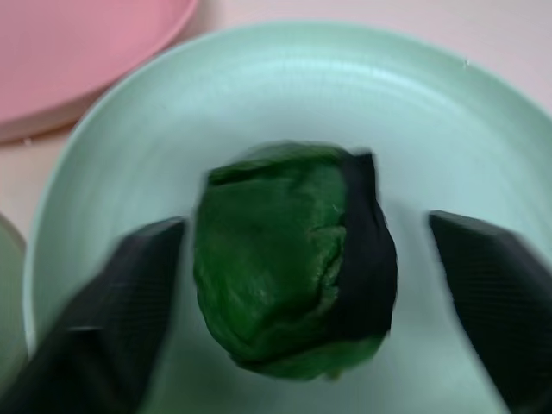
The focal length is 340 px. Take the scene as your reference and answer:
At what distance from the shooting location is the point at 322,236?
7.6 cm

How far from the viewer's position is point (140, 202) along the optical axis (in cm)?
12.4

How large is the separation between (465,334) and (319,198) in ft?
0.163

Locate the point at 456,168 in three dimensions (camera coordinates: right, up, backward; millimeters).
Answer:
(80, 16, -147)

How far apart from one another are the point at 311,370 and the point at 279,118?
0.107m

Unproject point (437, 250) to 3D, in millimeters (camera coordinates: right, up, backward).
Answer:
(48, -13, -98)

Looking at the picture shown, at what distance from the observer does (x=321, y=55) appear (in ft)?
0.512

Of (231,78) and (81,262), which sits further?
(231,78)

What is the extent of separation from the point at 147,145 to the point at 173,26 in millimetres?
72

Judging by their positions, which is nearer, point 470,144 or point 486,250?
point 486,250

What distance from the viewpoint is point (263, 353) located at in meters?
0.074

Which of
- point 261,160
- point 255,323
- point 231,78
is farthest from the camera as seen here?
point 231,78

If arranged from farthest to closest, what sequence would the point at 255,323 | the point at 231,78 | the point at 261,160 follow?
the point at 231,78
the point at 261,160
the point at 255,323

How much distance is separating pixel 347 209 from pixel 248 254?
26 mm

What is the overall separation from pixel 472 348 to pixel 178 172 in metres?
0.110

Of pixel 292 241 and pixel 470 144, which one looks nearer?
pixel 292 241

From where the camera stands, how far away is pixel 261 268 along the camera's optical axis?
0.247 feet

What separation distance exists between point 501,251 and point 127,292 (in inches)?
2.97

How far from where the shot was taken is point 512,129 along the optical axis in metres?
0.145

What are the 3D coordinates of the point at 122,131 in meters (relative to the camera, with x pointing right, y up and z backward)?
(-0.054, 0.027, -0.125)

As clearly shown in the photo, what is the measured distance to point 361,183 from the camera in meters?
0.094

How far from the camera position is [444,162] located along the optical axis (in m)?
0.148

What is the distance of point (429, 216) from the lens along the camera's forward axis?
0.103 meters
